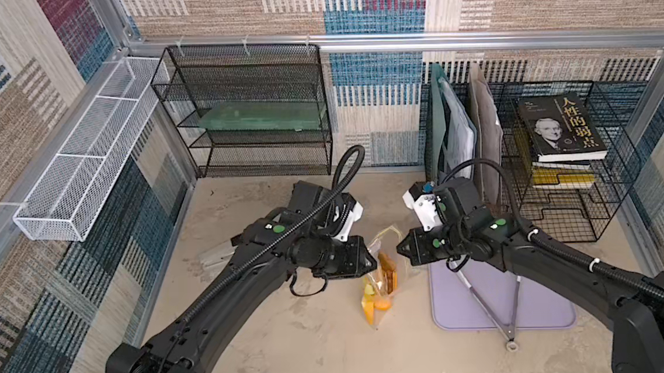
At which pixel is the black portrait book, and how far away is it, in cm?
(560, 129), 99.6 cm
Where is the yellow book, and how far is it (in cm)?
(556, 175), 92.3 cm
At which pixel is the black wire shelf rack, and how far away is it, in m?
(241, 110), 0.988 m
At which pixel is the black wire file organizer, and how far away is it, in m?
(580, 146), 0.954 m
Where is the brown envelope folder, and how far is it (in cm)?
(486, 144), 102.4 cm
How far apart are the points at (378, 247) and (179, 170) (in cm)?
65.5
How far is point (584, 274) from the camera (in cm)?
54.1
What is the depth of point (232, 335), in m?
0.503
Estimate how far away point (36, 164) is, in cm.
70.3
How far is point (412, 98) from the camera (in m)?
1.106
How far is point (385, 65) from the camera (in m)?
1.028
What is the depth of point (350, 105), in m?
1.114
